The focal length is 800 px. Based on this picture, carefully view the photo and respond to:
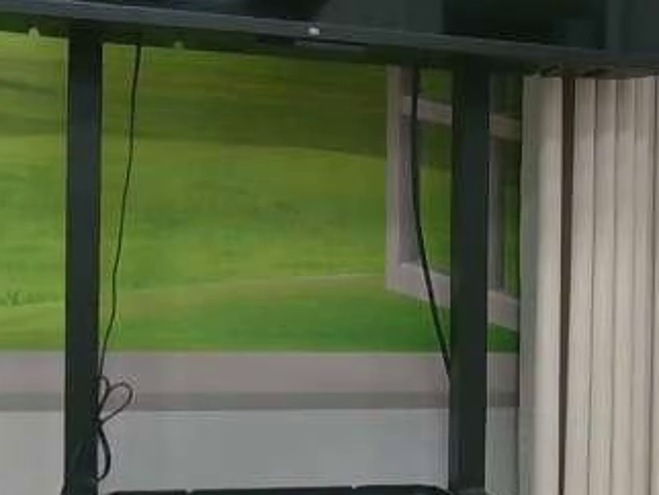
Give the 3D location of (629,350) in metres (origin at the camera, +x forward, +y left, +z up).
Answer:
(1.118, -0.418, -0.146)

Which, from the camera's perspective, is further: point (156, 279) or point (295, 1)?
point (156, 279)

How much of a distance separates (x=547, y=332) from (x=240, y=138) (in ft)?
1.695

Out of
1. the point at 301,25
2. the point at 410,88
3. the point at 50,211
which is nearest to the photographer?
the point at 301,25

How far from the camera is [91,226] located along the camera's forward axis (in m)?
0.998

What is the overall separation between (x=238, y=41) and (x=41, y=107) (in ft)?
1.107

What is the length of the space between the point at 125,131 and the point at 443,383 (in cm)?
59.5

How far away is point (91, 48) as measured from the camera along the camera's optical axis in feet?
3.326

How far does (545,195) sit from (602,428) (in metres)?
0.333

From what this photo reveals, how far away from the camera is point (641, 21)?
3.521ft

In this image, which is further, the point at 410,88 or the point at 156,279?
the point at 410,88

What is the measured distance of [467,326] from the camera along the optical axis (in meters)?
1.106

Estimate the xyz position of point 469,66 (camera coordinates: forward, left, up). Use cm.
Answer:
(107.5, -18.0, 23.0)

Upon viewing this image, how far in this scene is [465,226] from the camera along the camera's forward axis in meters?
1.120

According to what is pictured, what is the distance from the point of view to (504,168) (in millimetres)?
1249

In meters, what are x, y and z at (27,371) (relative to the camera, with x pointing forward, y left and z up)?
(1.101, 0.423, -0.174)

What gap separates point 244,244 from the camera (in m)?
1.176

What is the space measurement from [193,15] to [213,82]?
0.247m

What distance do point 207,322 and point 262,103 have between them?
0.329 meters

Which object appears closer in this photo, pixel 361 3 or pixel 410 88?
pixel 361 3

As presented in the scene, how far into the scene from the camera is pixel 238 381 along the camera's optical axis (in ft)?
3.790

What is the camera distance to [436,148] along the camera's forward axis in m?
1.241

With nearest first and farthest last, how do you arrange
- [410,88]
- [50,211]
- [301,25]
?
[301,25] → [50,211] → [410,88]
